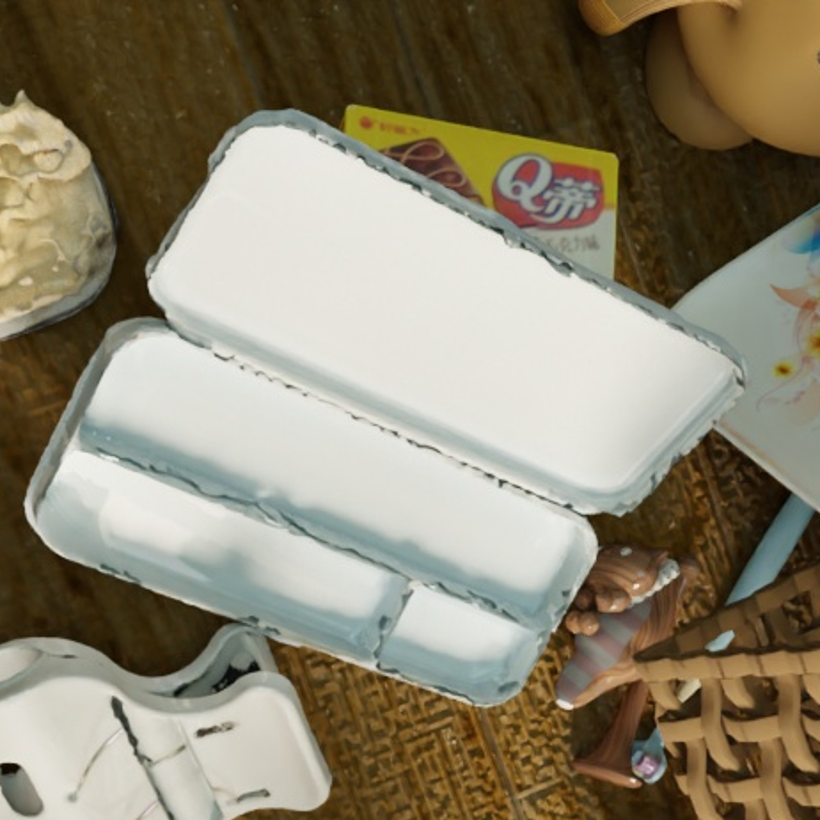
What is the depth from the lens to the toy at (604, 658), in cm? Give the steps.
Opposite edges: (635, 545), (589, 778)
Real size across the view ≈ 9.7 cm
Apparent size = √((635 − 589)² + (778 − 545)²) = 237 px
Focal length ≈ 1630 px
Distance = focal length × real size ÷ apparent size = 1630 × 9.7 ÷ 237 = 66.7 cm
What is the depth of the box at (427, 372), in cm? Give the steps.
Opposite edges: (108, 330), (578, 590)
Real size across the view ≈ 19.2 cm
Apparent size = √((578 − 108)² + (590 − 330)²) = 537 px
Distance = focal length × real size ÷ apparent size = 1630 × 19.2 ÷ 537 = 58.3 cm
